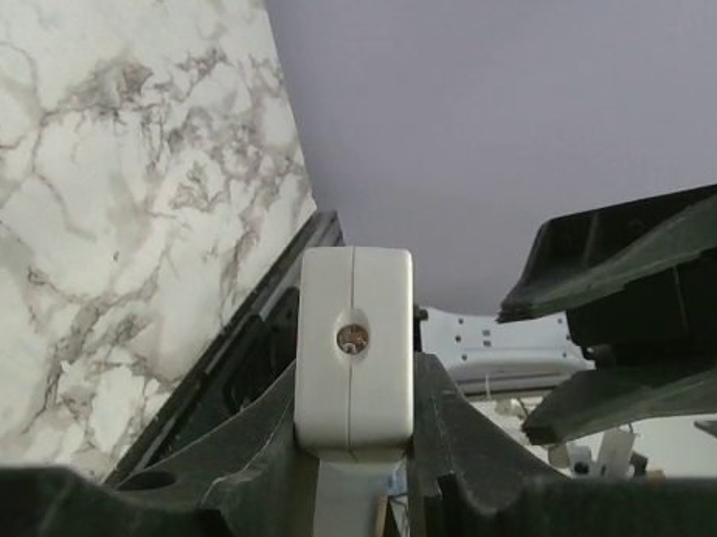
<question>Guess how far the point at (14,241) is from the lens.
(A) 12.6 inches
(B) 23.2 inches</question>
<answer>A</answer>
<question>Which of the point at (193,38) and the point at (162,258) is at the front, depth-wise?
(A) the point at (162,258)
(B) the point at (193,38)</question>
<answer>A</answer>
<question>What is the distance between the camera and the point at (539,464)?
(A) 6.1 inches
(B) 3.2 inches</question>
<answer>B</answer>
